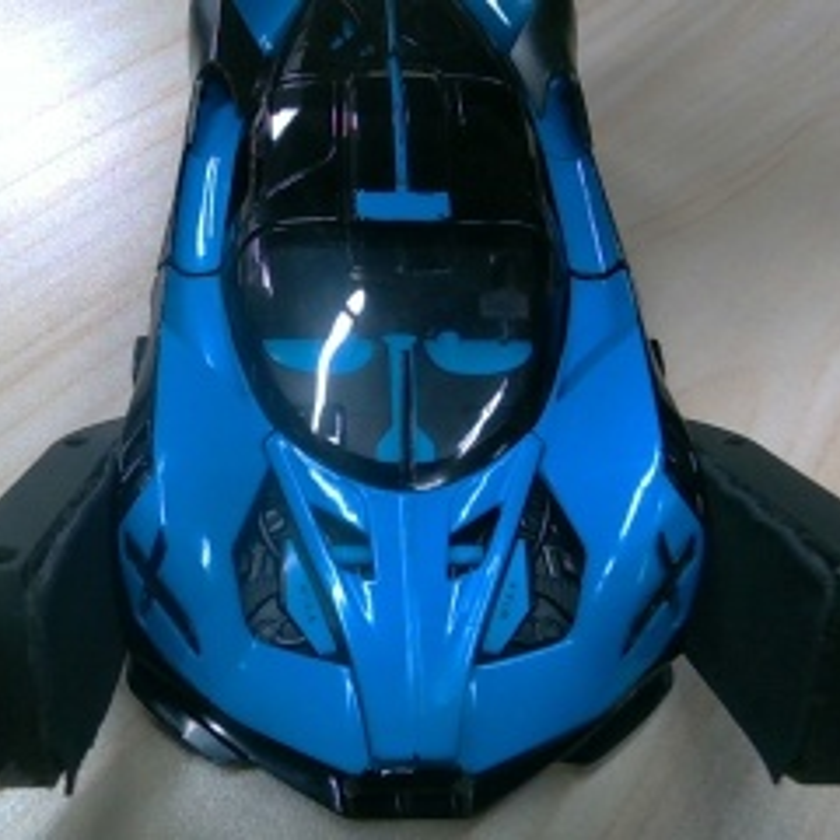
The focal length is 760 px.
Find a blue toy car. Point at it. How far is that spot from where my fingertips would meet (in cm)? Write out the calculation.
Where the fingertips would meet: pixel (387, 471), depth ≈ 11.4 cm
Blue toy car: pixel (411, 533), depth ≈ 7.7 cm
Forward = object depth − fingertip depth = 7.7 − 11.4 = -3.7 cm
Right of the fingertips ≈ -0.1 cm
Down from the fingertips ≈ 0.4 cm
Distance = √(forward² + right² + down²) = √((-3.7)² + (-0.1)² + 0.4²) = 3.7 cm
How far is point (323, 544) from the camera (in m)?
0.077
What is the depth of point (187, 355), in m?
0.086
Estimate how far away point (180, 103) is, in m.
0.157
